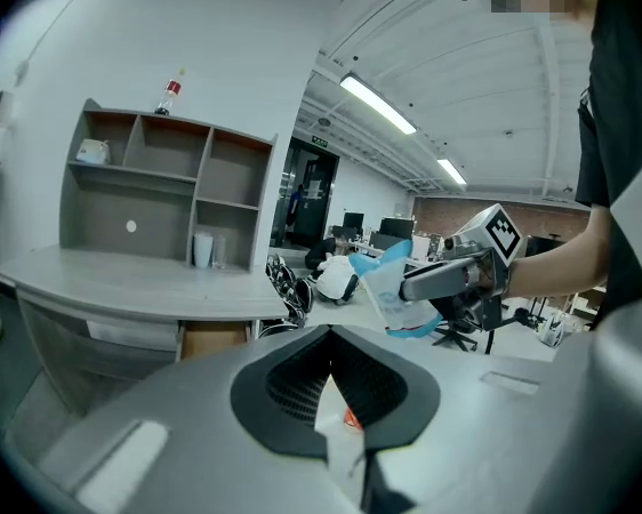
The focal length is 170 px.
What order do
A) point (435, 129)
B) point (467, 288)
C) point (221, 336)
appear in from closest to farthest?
point (467, 288) < point (221, 336) < point (435, 129)

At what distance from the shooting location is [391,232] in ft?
8.560

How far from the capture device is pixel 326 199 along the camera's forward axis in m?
4.020

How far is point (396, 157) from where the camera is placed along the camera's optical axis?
10.720ft

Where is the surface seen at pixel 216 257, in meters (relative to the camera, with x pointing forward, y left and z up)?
(0.690, 0.452, -0.008)

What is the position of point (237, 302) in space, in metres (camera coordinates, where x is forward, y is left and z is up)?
(0.479, 0.246, -0.135)

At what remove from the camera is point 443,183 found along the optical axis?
3.847 m

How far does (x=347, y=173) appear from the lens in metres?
3.971

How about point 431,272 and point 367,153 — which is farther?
point 367,153

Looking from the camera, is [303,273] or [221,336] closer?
[221,336]

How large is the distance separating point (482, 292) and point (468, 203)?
5.421 metres

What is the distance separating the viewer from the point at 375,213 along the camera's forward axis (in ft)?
14.859

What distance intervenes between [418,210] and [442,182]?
123.5 centimetres

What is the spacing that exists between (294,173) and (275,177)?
304.2cm

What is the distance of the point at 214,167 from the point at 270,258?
5.820ft

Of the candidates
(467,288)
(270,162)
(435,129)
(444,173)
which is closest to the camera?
(467,288)

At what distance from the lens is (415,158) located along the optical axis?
3197 mm

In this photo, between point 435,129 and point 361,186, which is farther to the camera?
point 361,186

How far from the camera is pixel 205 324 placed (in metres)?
0.476

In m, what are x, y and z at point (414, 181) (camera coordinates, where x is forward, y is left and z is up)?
(4.170, -2.607, 2.108)

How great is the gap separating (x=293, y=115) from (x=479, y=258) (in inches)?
38.84

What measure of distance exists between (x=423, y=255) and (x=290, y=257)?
7.851 ft

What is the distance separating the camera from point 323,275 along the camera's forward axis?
7.306 ft
